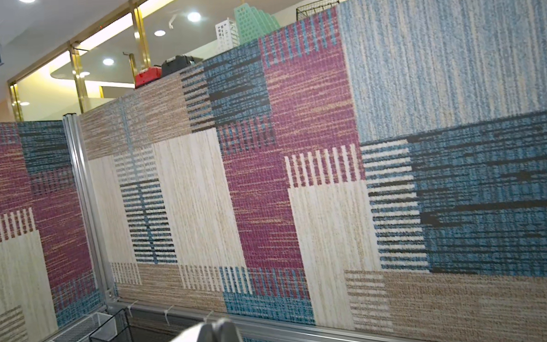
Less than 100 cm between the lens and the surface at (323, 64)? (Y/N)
Y.
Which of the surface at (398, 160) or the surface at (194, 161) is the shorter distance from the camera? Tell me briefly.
Looks like the surface at (398, 160).
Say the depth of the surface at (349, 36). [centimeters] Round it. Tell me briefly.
Depth: 52 cm.
